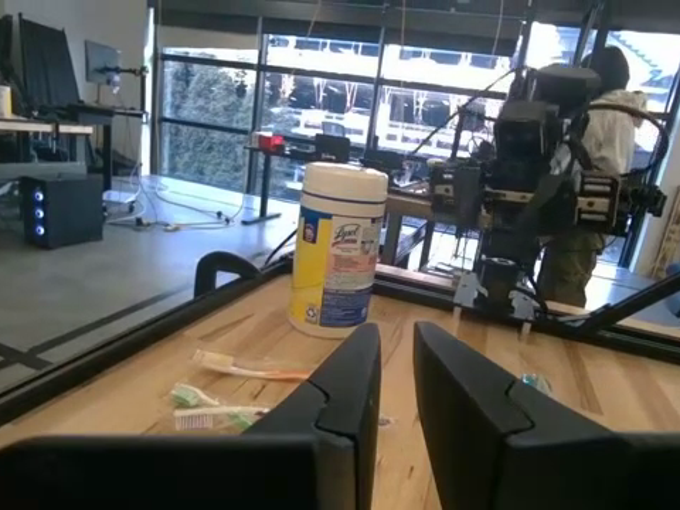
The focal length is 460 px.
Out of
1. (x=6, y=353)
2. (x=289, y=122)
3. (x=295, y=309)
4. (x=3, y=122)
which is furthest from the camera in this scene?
(x=289, y=122)

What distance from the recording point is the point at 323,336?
0.591 metres

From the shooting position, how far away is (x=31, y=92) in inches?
137.46

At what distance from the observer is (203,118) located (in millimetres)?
5389

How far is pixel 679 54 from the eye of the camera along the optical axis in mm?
4127

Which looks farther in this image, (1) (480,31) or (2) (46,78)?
(1) (480,31)

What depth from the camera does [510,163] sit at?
1.498 ft

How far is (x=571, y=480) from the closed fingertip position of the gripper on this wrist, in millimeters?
67

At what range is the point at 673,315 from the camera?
2255 millimetres

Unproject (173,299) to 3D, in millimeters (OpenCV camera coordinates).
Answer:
(-980, 264, 2751)

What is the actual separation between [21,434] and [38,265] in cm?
310.2

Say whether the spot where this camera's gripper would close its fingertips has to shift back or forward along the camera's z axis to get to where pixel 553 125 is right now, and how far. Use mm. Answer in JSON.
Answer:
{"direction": "forward", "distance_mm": 321}

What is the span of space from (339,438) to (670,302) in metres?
2.938

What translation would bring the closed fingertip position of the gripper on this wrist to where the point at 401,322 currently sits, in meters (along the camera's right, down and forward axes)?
(0.078, 0.080, 0.572)

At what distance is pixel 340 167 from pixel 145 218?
4.079 m

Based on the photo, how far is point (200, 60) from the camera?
17.390 feet

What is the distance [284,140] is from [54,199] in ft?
6.987

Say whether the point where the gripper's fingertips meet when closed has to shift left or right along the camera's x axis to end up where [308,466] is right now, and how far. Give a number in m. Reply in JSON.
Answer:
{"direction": "left", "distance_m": 0.017}

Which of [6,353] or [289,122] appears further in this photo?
[289,122]

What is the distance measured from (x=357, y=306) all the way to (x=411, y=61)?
15.124 feet

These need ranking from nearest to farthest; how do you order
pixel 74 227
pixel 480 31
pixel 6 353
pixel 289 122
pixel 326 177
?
1. pixel 326 177
2. pixel 6 353
3. pixel 74 227
4. pixel 480 31
5. pixel 289 122

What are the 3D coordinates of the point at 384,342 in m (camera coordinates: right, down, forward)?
(0.060, 0.116, 0.606)

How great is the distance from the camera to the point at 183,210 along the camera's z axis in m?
4.753

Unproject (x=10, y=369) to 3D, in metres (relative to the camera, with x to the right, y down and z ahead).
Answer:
(-1.314, 0.456, 1.868)

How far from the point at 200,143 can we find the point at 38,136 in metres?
2.143

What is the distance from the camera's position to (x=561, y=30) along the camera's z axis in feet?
13.539

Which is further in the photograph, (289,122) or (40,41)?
(289,122)
